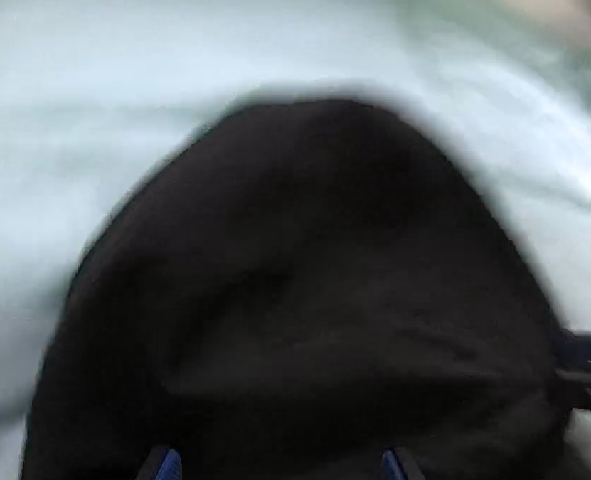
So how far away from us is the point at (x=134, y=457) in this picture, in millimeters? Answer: Depth: 119 millimeters.
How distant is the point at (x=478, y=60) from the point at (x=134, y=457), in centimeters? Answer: The distance is about 50.3 centimeters.
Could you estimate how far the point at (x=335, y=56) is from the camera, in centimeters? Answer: I'd estimate 33.0 centimeters.
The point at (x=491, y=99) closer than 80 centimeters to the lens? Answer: Yes.
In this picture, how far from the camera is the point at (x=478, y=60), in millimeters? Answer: That's 447 millimeters.
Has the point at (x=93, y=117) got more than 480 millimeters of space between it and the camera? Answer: No.
